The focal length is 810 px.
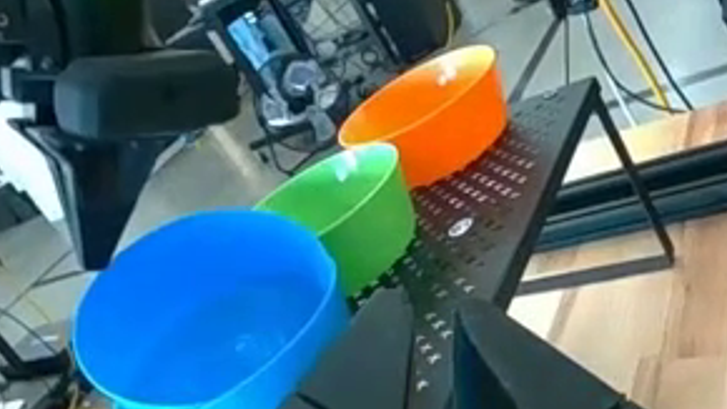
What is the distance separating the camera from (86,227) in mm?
372

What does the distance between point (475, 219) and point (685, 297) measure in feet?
0.611

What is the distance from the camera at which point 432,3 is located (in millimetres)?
4308

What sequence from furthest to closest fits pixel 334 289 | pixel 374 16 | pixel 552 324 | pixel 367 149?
pixel 374 16
pixel 552 324
pixel 367 149
pixel 334 289

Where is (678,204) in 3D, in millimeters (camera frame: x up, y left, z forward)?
(0, -240, 619)

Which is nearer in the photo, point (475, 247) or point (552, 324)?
point (475, 247)

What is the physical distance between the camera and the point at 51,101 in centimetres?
35.7

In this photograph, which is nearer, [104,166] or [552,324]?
[104,166]

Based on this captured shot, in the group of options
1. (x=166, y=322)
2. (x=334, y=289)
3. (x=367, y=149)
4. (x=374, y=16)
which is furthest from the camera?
(x=374, y=16)

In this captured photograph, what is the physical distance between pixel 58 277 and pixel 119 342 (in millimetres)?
4281

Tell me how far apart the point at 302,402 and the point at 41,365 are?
3.539 metres

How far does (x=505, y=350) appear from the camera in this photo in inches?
3.45

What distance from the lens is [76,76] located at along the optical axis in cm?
29.9

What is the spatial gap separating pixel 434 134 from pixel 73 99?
0.262m

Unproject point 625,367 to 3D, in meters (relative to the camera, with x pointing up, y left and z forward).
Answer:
(-0.104, -0.167, 0.520)

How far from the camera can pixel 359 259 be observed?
0.437m

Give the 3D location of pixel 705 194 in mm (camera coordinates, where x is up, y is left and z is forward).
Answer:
(8, -256, 607)

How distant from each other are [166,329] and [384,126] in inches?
9.58

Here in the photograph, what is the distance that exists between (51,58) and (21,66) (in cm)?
1.8

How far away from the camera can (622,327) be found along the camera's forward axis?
0.552 meters

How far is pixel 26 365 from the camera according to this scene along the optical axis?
331.5cm

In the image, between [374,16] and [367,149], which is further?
[374,16]

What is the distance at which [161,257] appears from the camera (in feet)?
1.327
